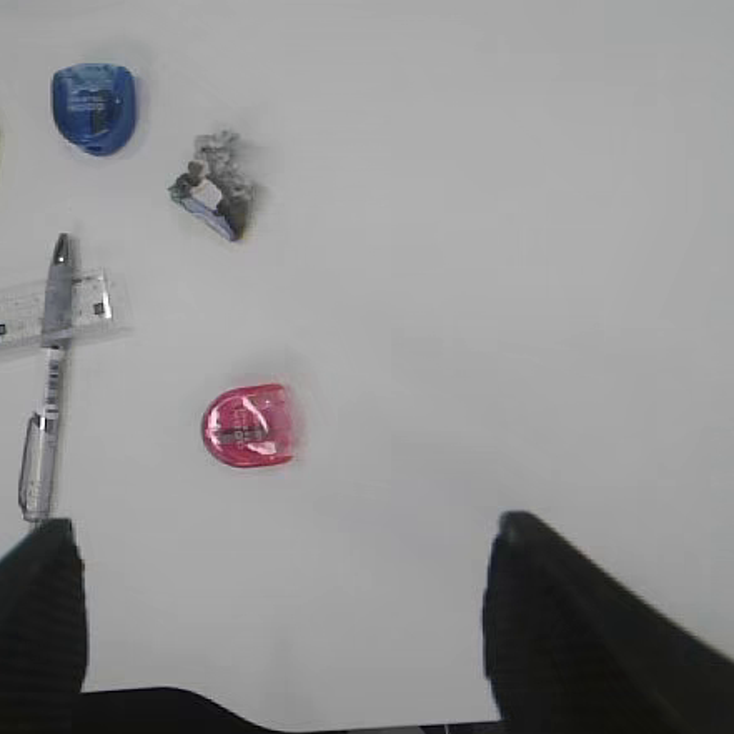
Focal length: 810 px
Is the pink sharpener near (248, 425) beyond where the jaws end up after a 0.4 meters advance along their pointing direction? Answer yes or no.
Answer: No.
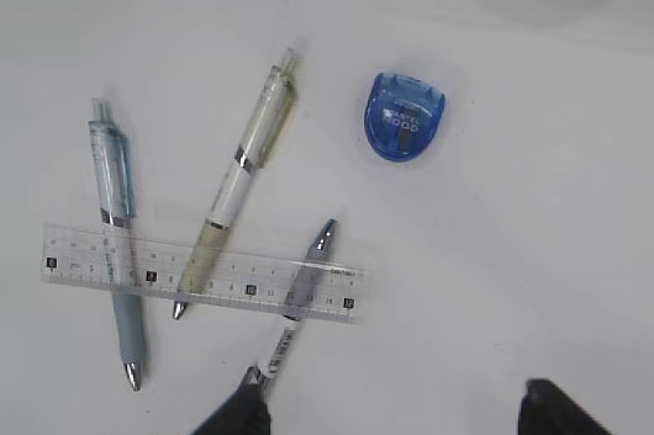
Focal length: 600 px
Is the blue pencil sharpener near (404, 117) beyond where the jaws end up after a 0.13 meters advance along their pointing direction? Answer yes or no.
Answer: Yes.
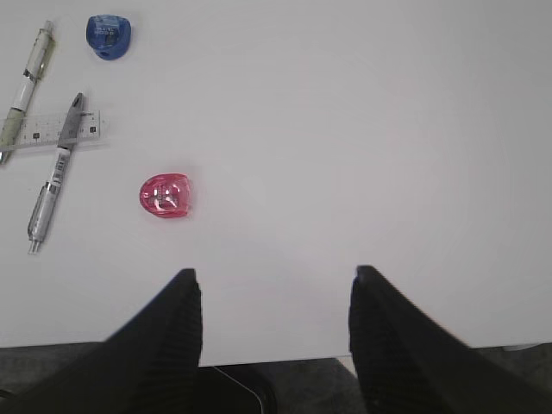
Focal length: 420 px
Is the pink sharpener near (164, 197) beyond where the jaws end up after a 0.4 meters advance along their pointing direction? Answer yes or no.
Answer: No.
